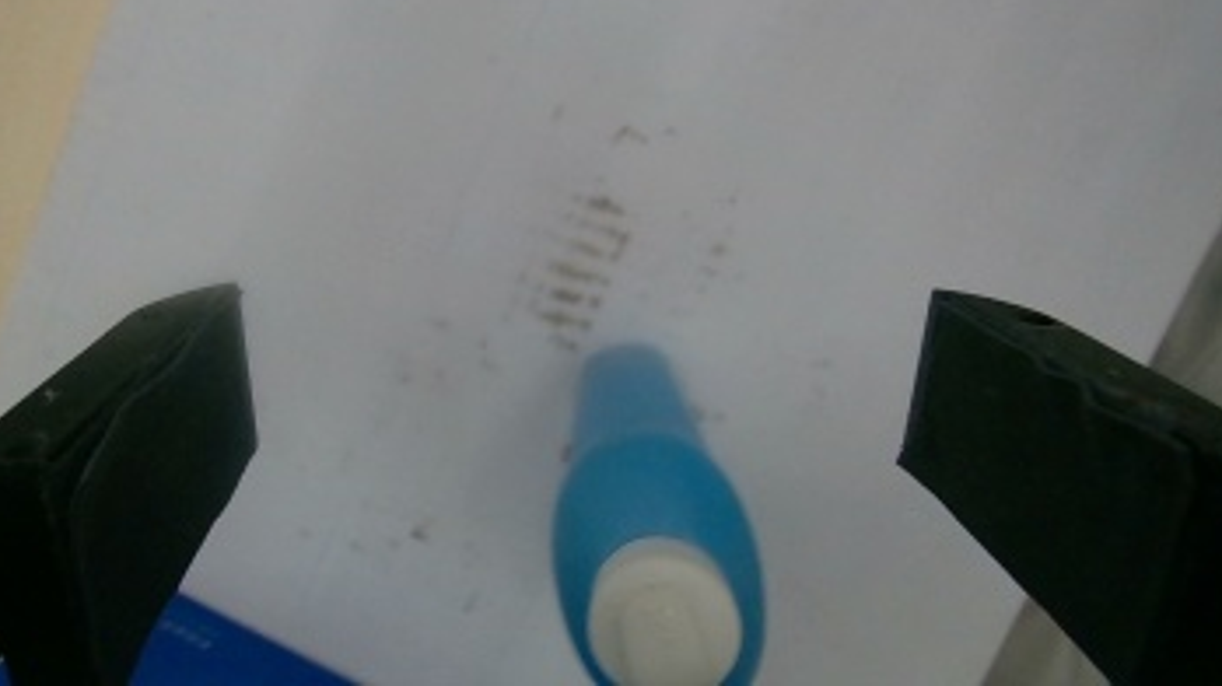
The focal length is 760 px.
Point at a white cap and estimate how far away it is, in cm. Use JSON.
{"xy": [663, 607], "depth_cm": 16.1}
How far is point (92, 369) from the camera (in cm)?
7.4
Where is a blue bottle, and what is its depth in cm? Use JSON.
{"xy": [653, 537], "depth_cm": 17.8}
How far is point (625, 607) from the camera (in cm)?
16.3
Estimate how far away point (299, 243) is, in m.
0.368
